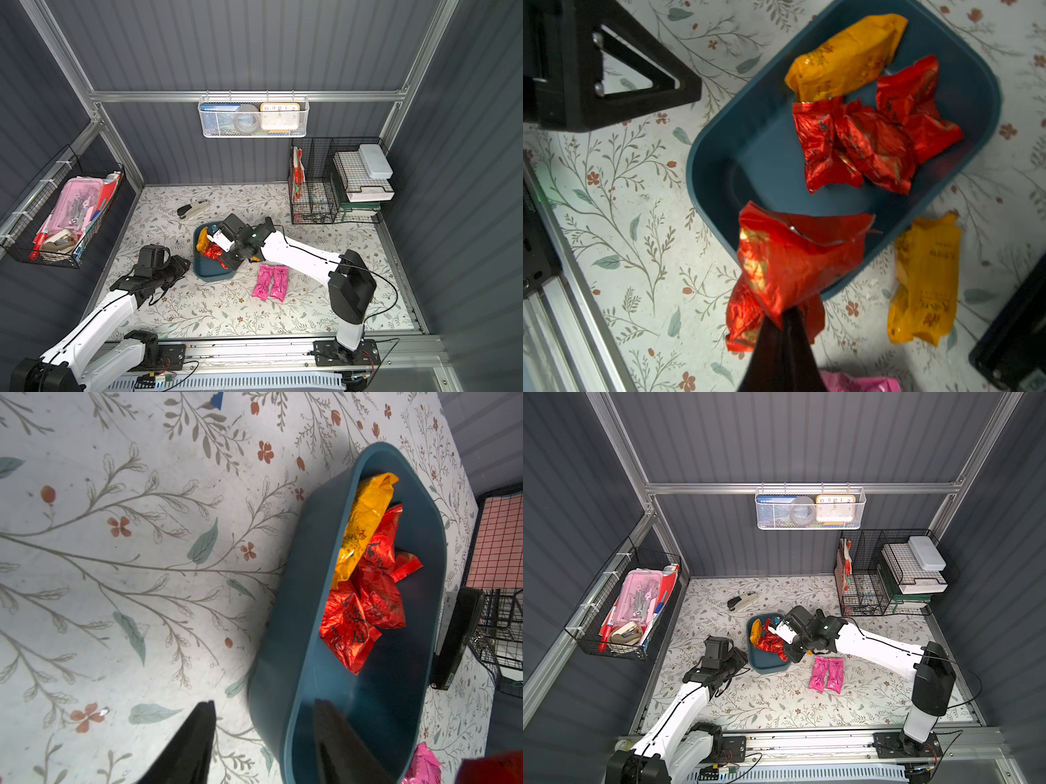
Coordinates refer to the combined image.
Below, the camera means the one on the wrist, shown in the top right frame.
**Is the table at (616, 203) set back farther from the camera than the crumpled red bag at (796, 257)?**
yes

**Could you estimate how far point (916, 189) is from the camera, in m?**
0.19 m

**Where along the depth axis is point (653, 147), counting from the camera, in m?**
0.25 m

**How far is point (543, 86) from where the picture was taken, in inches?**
4 in

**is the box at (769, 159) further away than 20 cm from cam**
yes

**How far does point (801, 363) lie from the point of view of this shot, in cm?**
6 cm

